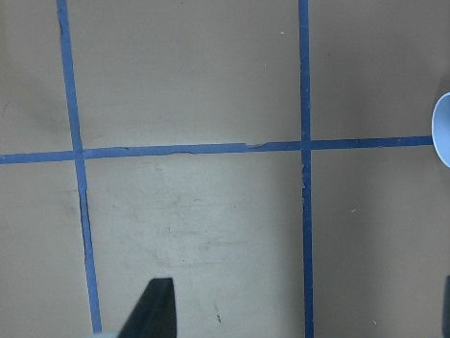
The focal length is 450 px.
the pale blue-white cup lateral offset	right 0.154 m
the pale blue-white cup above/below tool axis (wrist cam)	up 0.032 m
